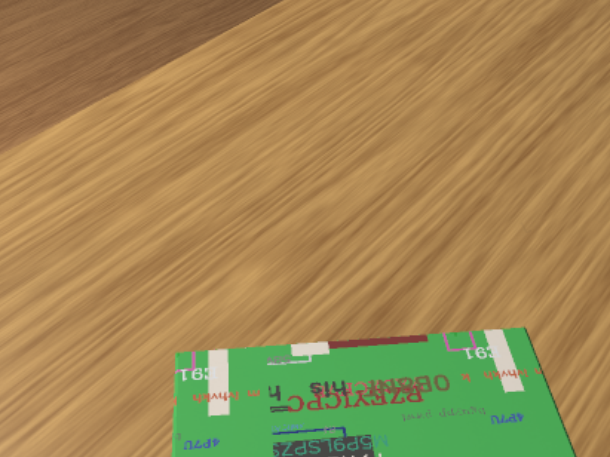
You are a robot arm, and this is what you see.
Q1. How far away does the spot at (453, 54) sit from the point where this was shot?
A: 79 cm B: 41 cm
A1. B

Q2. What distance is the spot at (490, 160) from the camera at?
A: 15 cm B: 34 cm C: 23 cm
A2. B

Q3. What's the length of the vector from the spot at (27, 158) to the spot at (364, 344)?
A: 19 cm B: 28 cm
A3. A

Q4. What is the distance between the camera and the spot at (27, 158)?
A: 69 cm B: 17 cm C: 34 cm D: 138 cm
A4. C

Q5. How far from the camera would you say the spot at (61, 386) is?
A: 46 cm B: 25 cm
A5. B

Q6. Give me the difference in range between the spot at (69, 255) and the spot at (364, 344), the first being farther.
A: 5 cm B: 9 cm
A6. B

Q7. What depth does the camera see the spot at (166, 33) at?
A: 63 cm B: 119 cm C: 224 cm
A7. C

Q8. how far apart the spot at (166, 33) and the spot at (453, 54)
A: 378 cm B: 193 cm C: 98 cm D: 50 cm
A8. B

